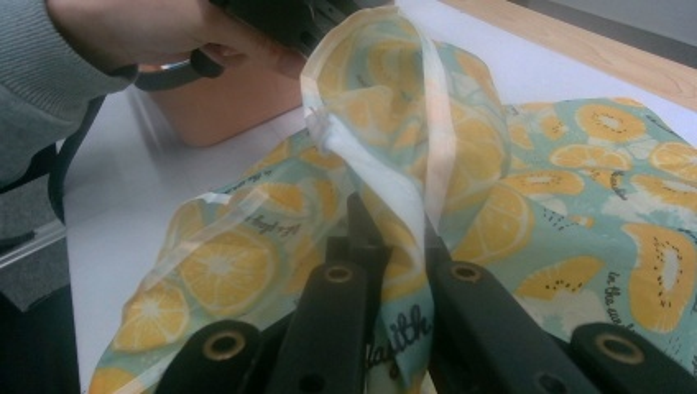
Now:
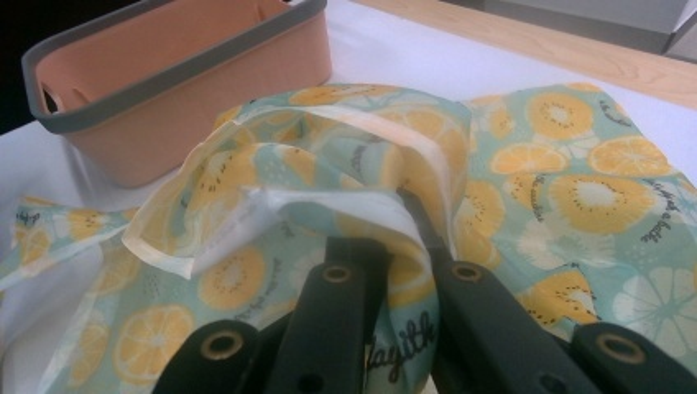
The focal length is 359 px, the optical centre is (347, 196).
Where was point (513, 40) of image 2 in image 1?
[571, 46]
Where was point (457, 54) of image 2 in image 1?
[516, 55]
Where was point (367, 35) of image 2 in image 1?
[426, 25]
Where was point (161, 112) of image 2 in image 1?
[237, 80]
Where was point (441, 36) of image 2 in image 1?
[500, 35]
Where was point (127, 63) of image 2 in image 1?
hidden
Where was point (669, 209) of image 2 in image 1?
out of view
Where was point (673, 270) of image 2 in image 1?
out of view
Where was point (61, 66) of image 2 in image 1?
hidden
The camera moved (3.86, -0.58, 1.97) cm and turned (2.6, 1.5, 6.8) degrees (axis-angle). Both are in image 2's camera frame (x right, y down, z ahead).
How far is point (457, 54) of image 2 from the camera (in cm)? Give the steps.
In image 1: (516, 55)
Lens distortion: small
Corrected for the turn = (516, 55) rotated by (-2.6, -1.5, -6.8) degrees = (486, 57)
Parallax in x = 486 - 457 = 29 px
Pixels from centre = 486 - 347 = 139 px
Depth = (focal length × move right - pixels from centre × move ahead) / parallax = (359 × 3.86 - 139 × 1.97) / 29 = (1385.74 - 273.83) / 29 = 1111.91 / 29 = 38.3 cm
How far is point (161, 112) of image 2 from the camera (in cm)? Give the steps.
In image 1: (237, 80)
Lens distortion: small
Corrected for the turn = (237, 80) rotated by (-2.6, -1.5, -6.8) degrees = (216, 111)
Parallax in x = 216 - 161 = 55 px
Pixels from centre = 216 - 347 = -131 px
Depth = (focal length × move right - pixels from centre × move ahead) / parallax = (359 × 3.86 - (-131) × 1.97) / 55 = (1385.74 - (-258.07)) / 55 = 1643.81 / 55 = 29.9 cm
